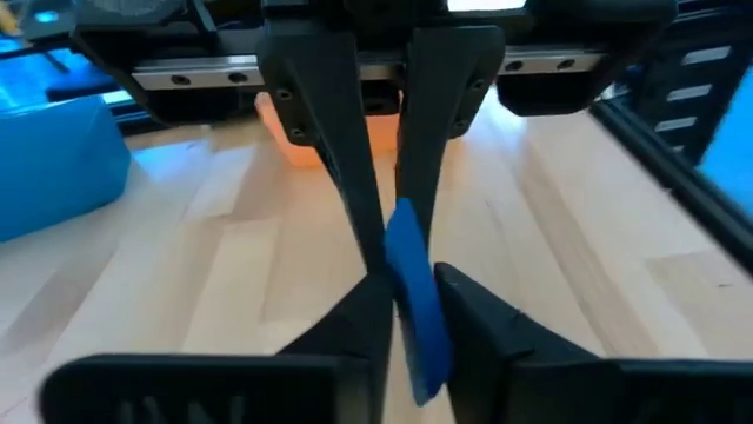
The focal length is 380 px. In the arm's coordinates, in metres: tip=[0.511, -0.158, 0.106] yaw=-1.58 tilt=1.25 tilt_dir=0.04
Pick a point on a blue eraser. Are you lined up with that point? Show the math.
Blue eraser: pixel (406, 254)
Spot straight below the gripper: (415, 282)
Offset right in the image ≈ -0.002 m
Offset up in the image ≈ -0.003 m
Image right, in the arm's axes = (cos(yaw), sin(yaw)) = (cos(-1.58), sin(-1.58)) = (-0.009, -1.000)
Image up, in the arm's axes = (-sin(yaw), cos(yaw)) = (1.000, -0.009)
Move = offset right · image right + offset up · image up = -0.002 · (-0.009, -1.000) + (-0.003) · (1.000, -0.009) = (-0.003, 0.002) m
Target = tip + move = (0.511, -0.158) + (-0.003, 0.002) = (0.508, -0.156) m
Length of the move = √((-0.003)² + 0.002²) = 0.004 m
Lined up (within 0.02 m)? 0.004 < 0.02, so yes
